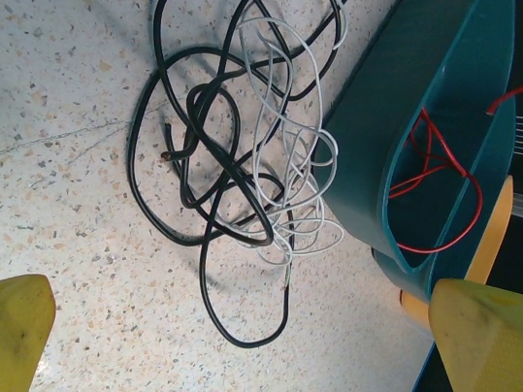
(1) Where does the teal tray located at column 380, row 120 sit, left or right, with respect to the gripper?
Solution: For the teal tray located at column 380, row 120, it's right.
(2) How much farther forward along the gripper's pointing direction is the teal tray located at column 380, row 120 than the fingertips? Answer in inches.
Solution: Approx. 6.4 inches.
